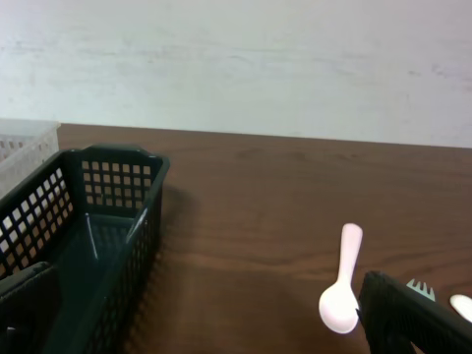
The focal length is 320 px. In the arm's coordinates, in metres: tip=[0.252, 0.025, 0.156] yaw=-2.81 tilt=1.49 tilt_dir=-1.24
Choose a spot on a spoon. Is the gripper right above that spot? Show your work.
Spoon: pixel (343, 285)
Going straight down, the gripper lands: below the image
Offset right in the image ≈ 0.124 m
Offset up in the image ≈ 0.150 m
Image right, in the arm's axes = (cos(yaw), sin(yaw)) = (cos(-2.81), sin(-2.81)) = (-0.946, -0.326)
Image up, in the arm's axes = (-sin(yaw), cos(yaw)) = (0.326, -0.946)
Move = offset right * image right + offset up * image up = 0.124 * (-0.946, -0.326) + 0.150 * (0.326, -0.946) = (-0.068, -0.182) m
Target = tip + move = (0.252, 0.025) + (-0.068, -0.182) = (0.184, -0.157) m
Distance to move = sqrt((-0.068)^2 + (-0.182)^2) = 0.194 m
Lined up (within 0.02 m)? 0.194 >= 0.02, so no
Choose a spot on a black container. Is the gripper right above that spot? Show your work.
Black container: pixel (92, 226)
Going straight down, the gripper lands: below the image
Offset right in the image ≈ -0.140 m
Offset up in the image ≈ 0.227 m
Image right, in the arm's axes = (cos(yaw), sin(yaw)) = (cos(-2.81), sin(-2.81)) = (-0.946, -0.326)
Image up, in the arm's axes = (-sin(yaw), cos(yaw)) = (0.326, -0.946)
Move = offset right * image right + offset up * image up = -0.140 * (-0.946, -0.326) + 0.227 * (0.326, -0.946) = (0.206, -0.169) m
Target = tip + move = (0.252, 0.025) + (0.206, -0.169) = (0.458, -0.144) m
Distance to move = sqrt(0.206^2 + (-0.169)^2) = 0.266 m
Lined up (within 0.02 m)? 0.266 >= 0.02, so no
